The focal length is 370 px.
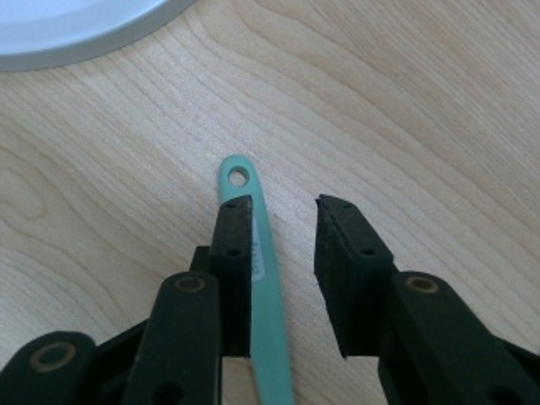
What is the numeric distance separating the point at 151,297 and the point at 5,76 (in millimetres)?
100

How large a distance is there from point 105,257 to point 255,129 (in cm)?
7.5

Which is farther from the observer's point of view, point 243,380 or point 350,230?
point 243,380

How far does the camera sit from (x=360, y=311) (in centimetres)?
7.8

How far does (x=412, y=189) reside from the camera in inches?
6.03

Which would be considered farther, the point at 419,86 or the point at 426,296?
the point at 419,86

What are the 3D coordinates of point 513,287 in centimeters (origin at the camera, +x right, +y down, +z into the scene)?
(10.1, 3.5, 15.6)

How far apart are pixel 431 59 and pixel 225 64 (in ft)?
0.287

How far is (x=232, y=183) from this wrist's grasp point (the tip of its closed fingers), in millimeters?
38

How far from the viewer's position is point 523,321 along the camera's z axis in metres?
0.156

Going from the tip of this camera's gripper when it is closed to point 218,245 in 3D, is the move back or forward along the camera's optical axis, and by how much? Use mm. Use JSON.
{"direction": "back", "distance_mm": 35}

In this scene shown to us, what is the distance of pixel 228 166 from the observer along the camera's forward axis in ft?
0.457

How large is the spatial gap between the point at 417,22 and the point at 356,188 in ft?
0.253

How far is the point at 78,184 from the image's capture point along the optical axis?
0.134 meters

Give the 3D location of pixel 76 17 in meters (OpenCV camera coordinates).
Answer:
(-0.070, -0.067, 0.129)

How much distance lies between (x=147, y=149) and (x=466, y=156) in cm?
13.1

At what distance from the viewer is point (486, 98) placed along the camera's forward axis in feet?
0.527

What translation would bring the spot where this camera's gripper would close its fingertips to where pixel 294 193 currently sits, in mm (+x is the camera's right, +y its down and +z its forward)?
(6, -10, 33)

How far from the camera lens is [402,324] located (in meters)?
0.066

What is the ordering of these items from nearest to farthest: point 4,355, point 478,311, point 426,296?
point 426,296 → point 4,355 → point 478,311

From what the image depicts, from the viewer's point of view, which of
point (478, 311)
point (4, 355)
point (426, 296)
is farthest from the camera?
point (478, 311)

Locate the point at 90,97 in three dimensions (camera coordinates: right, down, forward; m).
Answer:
(-0.069, -0.040, 0.137)

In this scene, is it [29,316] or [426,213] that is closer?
[29,316]

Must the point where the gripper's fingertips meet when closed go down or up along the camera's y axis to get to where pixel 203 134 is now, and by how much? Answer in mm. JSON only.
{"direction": "up", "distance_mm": 33}

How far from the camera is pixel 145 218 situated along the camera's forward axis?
0.449ft

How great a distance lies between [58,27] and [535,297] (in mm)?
215

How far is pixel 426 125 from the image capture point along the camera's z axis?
6.14 inches
